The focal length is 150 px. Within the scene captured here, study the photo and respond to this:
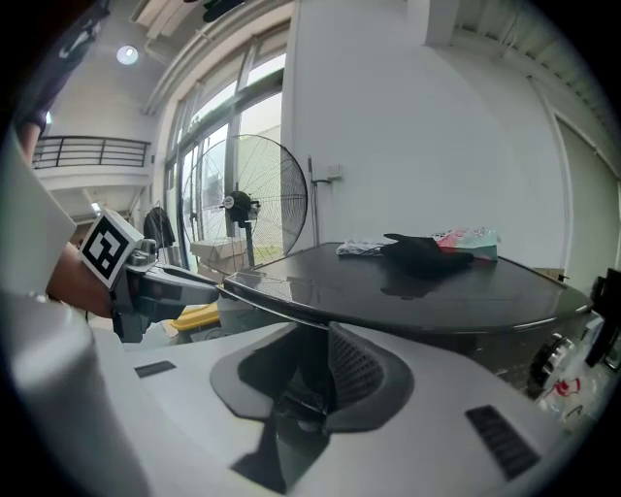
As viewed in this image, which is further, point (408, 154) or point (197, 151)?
point (197, 151)

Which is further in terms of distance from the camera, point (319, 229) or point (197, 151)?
point (197, 151)

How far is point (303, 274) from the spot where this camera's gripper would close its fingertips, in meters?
0.115

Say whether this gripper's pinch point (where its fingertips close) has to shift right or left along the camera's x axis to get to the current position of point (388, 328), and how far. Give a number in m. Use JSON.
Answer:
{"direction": "right", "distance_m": 0.070}

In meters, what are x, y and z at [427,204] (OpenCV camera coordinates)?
(0.653, -0.255, 0.684)

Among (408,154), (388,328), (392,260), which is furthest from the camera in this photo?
(408,154)

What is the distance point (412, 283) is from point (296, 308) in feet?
0.469

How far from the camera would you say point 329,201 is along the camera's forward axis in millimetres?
889

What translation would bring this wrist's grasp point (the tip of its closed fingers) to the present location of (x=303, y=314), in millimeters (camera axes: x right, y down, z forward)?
(-1, 9, 25)

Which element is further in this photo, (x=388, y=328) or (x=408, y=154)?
(x=408, y=154)

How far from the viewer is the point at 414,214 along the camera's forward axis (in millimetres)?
720

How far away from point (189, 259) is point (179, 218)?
84.7 cm

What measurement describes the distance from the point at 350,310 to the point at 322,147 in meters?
1.016

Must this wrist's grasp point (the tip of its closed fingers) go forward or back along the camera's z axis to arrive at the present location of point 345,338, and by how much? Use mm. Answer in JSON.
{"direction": "back", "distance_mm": 24}

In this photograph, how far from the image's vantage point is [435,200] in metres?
0.663

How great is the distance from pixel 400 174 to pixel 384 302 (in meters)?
0.869

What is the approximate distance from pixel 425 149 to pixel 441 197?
0.300 meters

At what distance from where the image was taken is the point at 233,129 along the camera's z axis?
4.911 ft

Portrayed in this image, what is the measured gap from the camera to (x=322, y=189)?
2.925ft

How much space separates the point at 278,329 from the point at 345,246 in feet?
1.051

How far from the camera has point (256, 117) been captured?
1360mm

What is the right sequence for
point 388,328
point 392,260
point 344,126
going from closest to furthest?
point 388,328
point 392,260
point 344,126

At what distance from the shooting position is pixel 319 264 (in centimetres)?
27.3

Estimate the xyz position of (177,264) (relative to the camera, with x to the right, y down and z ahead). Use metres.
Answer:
(-3.018, 0.339, 2.576)

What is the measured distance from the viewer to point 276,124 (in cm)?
127.4

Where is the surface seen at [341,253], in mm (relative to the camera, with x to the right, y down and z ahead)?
(75, 12, 373)

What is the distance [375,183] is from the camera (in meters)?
0.773
